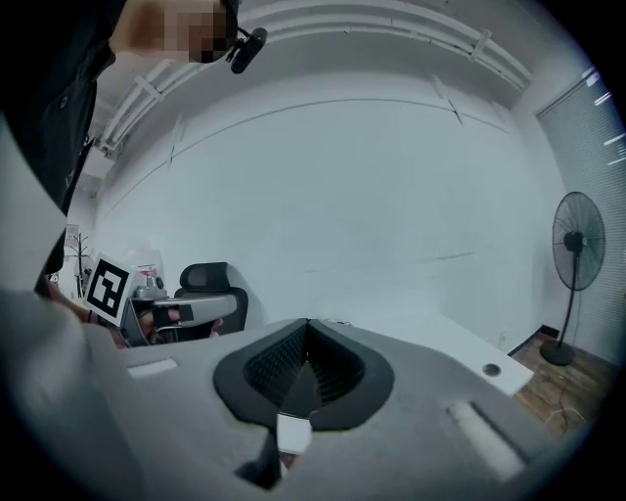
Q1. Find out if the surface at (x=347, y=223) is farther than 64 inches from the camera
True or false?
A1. false

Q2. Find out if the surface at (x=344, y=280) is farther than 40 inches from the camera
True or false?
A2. false

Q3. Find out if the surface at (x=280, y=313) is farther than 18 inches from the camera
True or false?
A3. true

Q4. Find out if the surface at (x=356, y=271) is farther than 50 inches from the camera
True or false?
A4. false

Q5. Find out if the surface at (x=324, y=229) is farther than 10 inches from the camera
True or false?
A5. true

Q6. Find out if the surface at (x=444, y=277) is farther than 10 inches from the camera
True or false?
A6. true

